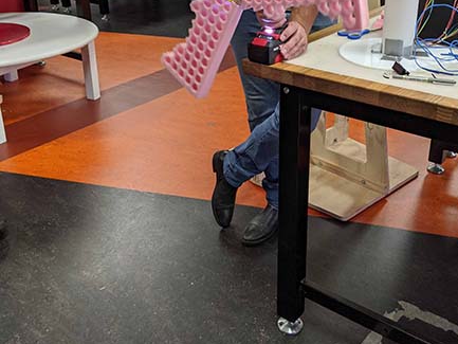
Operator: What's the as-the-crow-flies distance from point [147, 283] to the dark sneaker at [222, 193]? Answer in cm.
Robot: 39.7 centimetres
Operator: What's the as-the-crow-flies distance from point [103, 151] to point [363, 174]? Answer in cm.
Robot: 110.7 centimetres
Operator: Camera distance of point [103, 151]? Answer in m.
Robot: 3.100 metres
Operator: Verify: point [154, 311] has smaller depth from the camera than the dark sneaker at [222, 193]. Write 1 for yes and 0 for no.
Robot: 1
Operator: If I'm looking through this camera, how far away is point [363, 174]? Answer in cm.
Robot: 273.2 centimetres
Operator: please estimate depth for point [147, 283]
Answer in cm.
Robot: 224.8 centimetres
